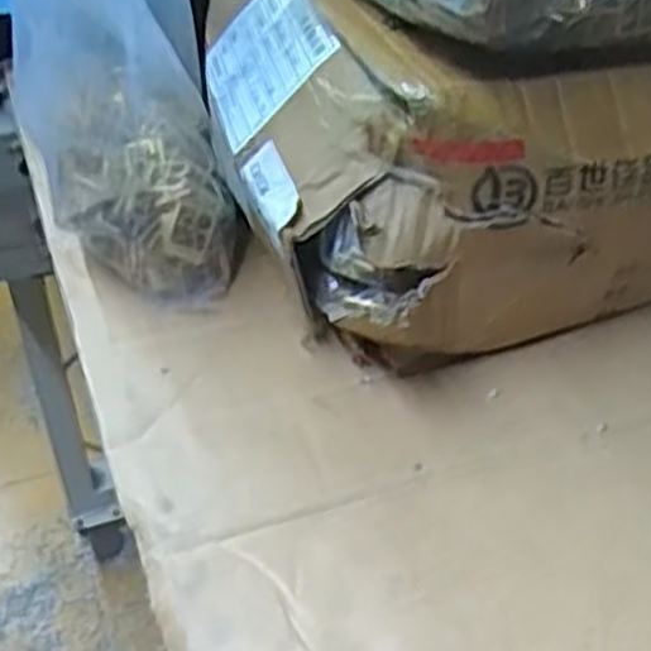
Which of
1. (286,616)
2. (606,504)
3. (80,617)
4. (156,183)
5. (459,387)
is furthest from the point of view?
(80,617)

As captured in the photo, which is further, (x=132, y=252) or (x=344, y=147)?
(x=132, y=252)

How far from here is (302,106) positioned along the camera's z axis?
0.521m

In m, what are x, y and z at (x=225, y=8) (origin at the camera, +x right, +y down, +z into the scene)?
(-0.058, -0.188, 0.603)

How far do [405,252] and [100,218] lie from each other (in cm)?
18.9

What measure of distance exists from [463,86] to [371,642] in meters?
0.254

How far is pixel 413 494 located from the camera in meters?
0.468

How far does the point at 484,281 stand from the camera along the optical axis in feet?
1.620

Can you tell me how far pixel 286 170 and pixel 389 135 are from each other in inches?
2.36

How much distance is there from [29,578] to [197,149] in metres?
0.865

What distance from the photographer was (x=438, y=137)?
1.511 ft

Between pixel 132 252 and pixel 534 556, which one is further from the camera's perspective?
pixel 132 252

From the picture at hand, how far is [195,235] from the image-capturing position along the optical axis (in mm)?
558

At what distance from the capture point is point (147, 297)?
578 millimetres

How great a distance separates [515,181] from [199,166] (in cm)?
21.3

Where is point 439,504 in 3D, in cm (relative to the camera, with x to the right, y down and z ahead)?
(5.4, 8.5, 46.1)

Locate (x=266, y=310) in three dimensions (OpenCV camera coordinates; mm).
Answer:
(-33, -8, 566)

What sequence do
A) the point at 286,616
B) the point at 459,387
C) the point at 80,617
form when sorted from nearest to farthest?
the point at 286,616 < the point at 459,387 < the point at 80,617

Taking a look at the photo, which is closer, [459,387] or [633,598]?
[633,598]

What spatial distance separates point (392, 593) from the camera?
0.423 meters

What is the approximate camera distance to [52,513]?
1.369 m

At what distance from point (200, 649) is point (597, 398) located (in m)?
0.241

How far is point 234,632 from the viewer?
1.335 feet
